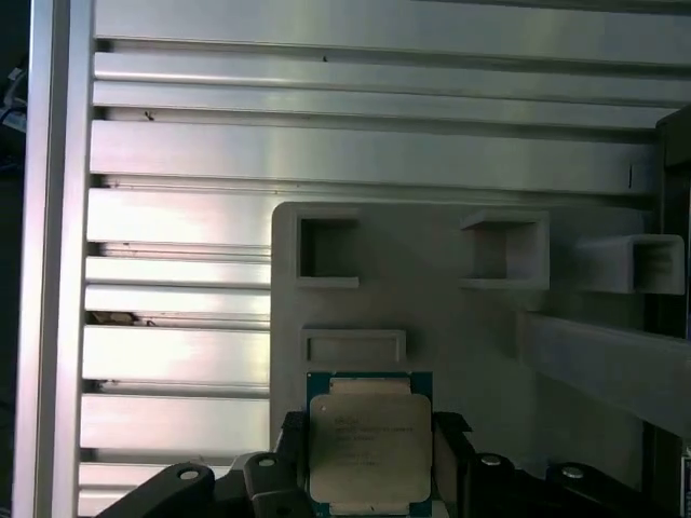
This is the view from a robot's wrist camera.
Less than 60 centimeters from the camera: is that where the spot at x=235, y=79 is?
yep
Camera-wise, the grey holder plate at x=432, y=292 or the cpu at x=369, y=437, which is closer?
cpu
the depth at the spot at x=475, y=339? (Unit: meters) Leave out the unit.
0.246
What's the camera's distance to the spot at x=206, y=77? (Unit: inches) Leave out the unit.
9.9
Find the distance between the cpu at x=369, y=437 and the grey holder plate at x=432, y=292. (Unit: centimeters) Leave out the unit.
11.4
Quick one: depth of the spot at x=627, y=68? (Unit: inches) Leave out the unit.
10.1
